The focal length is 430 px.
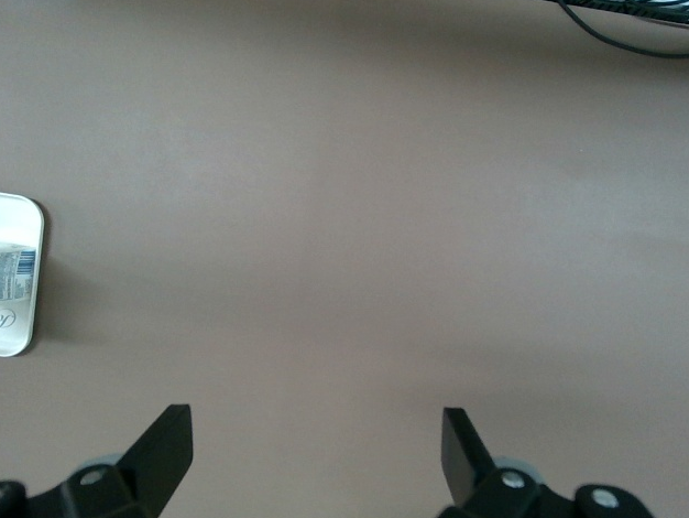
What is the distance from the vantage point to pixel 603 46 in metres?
0.57

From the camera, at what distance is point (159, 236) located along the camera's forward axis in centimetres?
58.4

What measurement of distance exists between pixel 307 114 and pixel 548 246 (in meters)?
0.38

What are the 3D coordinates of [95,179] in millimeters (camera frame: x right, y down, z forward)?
(-339, -109, 580)

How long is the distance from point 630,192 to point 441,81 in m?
0.30

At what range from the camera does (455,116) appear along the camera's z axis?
1.880ft

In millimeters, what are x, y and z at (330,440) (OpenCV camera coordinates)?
(-19, 256, 599)

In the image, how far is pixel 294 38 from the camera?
0.57m

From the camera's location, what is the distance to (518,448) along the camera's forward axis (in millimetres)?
597

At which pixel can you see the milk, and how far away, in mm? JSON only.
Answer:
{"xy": [8, 272], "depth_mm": 545}

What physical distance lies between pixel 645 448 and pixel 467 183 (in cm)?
45.7

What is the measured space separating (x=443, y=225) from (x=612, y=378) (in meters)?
0.33

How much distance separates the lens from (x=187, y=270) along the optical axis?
1.924 ft

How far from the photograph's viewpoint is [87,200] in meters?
0.58

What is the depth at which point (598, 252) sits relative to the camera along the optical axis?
58.2 centimetres
